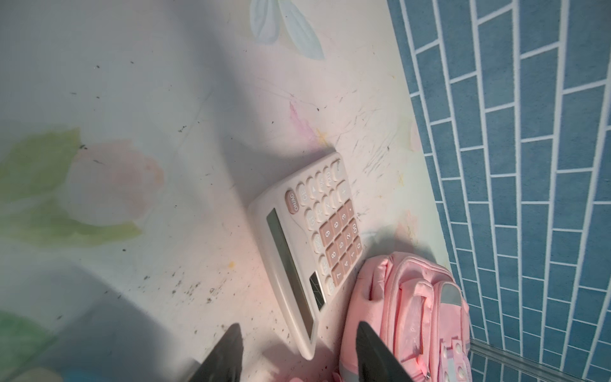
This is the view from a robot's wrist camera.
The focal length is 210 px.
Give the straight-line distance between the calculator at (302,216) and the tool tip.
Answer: Approximately 9.2 centimetres.
